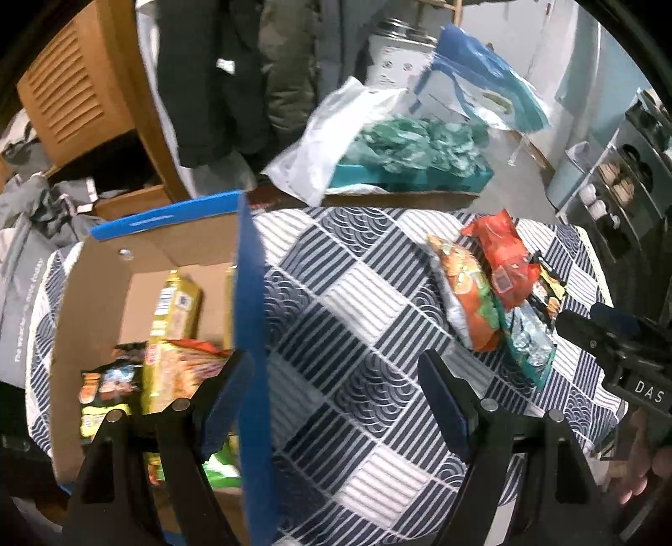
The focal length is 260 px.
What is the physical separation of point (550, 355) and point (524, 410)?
0.259 feet

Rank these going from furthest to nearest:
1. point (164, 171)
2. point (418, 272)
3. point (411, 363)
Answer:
point (164, 171) → point (418, 272) → point (411, 363)

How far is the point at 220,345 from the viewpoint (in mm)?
258

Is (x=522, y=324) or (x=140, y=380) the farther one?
(x=522, y=324)

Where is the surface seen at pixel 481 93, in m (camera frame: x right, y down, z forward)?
(0.245, -0.315, 0.289)

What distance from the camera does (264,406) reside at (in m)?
0.21

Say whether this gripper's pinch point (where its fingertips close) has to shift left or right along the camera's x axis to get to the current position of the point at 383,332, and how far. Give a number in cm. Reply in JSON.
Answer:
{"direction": "right", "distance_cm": 5.4}

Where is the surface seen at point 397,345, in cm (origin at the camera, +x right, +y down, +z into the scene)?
(6.8, 6.7, 26.8)

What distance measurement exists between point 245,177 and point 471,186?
614mm

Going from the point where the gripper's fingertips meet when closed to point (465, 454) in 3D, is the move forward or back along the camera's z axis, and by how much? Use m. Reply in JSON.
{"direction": "back", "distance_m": 0.071}

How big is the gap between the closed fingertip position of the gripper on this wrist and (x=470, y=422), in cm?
8.0

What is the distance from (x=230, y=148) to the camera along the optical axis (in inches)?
17.34

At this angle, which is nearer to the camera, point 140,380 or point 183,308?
point 140,380

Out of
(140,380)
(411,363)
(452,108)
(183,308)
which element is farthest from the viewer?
(452,108)

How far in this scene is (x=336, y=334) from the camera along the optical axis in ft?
0.85

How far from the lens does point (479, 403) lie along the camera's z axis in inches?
2.79

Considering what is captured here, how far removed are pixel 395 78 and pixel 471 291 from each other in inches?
22.35

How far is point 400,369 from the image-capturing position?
0.26m

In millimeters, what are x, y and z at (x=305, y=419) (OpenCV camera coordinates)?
(-28, 130, 220)

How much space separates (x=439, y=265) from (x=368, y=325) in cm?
10.3

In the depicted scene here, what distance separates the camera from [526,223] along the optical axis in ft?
1.11

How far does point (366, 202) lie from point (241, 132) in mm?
284

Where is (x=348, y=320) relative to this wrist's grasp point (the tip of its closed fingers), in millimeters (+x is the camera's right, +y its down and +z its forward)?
(15, 4, 138)

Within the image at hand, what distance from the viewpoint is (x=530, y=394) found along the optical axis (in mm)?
241

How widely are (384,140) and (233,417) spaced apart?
0.41m

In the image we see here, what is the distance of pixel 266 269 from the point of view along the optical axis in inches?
11.90
